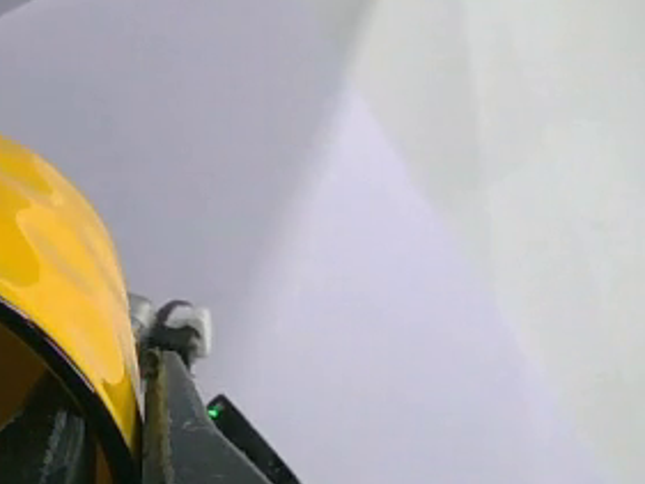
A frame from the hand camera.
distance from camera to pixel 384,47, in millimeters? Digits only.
1037
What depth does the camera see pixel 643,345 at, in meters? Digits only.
1.034
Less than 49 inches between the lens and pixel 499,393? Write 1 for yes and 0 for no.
1
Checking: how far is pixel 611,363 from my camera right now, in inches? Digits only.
40.2
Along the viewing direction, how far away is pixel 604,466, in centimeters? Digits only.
98.1
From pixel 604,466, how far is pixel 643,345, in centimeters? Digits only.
14.2
